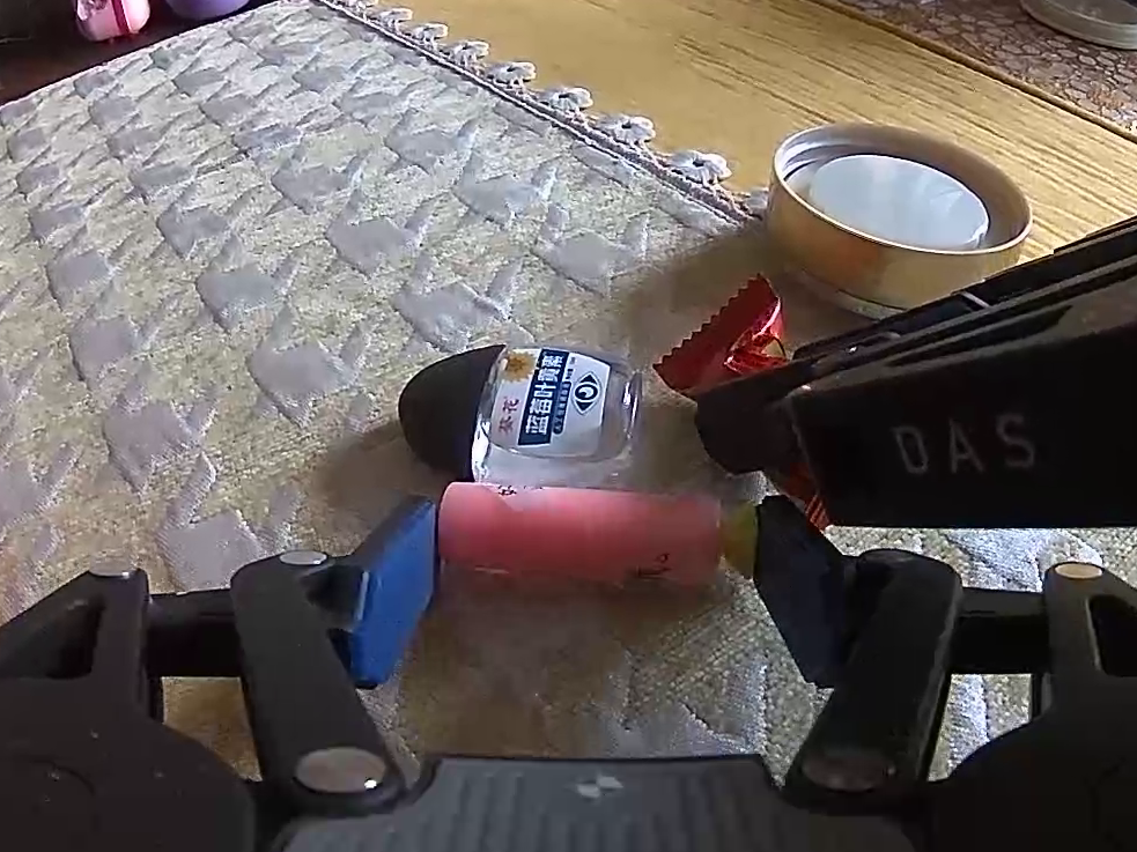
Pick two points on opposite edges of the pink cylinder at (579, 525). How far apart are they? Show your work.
Real size ≈ 1.7 cm
Opposite edges: (576, 578), (582, 489)
Size in the image = √((582 - 576)² + (578 - 489)²) = 89 px
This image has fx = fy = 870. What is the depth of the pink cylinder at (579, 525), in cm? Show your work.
Distance = focal length · real size / size in the image = 870 · 1.7 / 89 = 16.6 cm
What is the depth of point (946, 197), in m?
0.23
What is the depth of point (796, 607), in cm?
11.3
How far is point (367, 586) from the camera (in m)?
0.10
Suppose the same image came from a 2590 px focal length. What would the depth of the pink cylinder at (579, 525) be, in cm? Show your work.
Distance = focal length · real size / size in the image = 2590 · 1.7 / 89 = 49.5 cm
